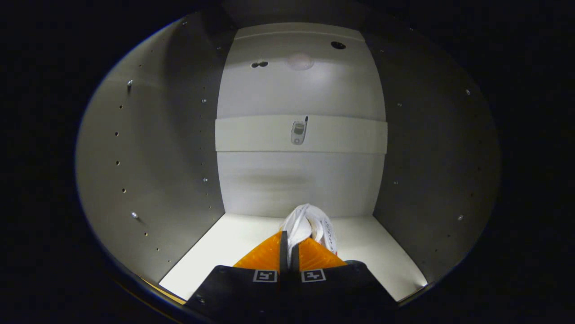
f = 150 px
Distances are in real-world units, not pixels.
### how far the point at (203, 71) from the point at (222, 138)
Approx. 164 millimeters

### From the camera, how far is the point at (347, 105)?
Approx. 242 millimeters

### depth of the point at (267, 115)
Approx. 253 millimeters

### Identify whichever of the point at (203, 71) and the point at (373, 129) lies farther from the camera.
The point at (373, 129)

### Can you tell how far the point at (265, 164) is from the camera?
Approx. 274 millimeters

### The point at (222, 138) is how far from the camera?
Approx. 264 millimeters

